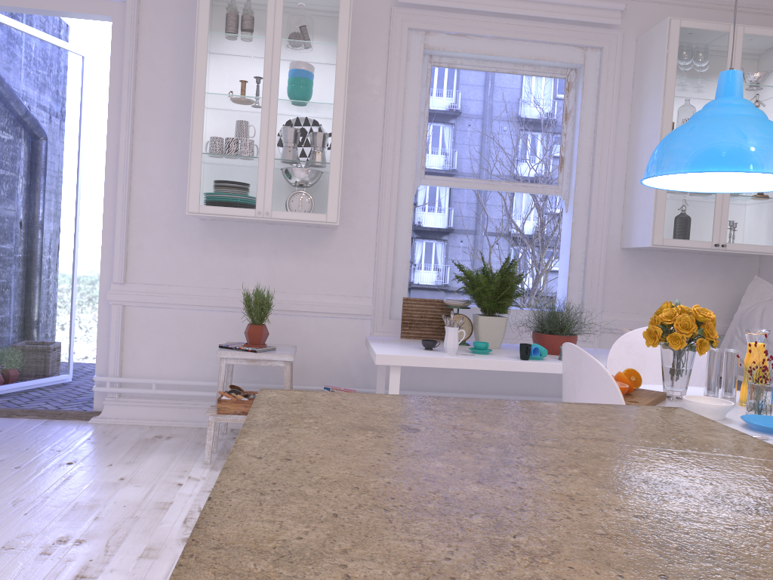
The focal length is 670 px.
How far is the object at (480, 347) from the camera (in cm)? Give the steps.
Edge pixels: (469, 349), (492, 350)
True size: about 11.6 cm
Size in pixels = sqrt((492 - 469)^2 + (350 - 349)^2) = 23 px
Distance = focal length * true size / size in pixels = 670 * 11.6 / 23 = 337.9 cm
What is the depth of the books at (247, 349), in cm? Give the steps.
Edge pixels: (218, 347), (276, 349)
True size: about 30.9 cm
Size in pixels = sqrt((276 - 218)^2 + (349 - 347)^2) = 58 px
Distance = focal length * true size / size in pixels = 670 * 30.9 / 58 = 356.9 cm
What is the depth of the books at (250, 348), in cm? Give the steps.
Edge pixels: (219, 344), (274, 350)
True size: about 29.9 cm
Size in pixels = sqrt((274 - 219)^2 + (350 - 344)^2) = 55 px
Distance = focal length * true size / size in pixels = 670 * 29.9 / 55 = 364.2 cm
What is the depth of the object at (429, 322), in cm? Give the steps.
Edge pixels: (402, 309), (452, 309)
True size: about 29.0 cm
Size in pixels = 452 - 402 = 50 px
Distance = focal length * true size / size in pixels = 670 * 29.0 / 50 = 388.6 cm
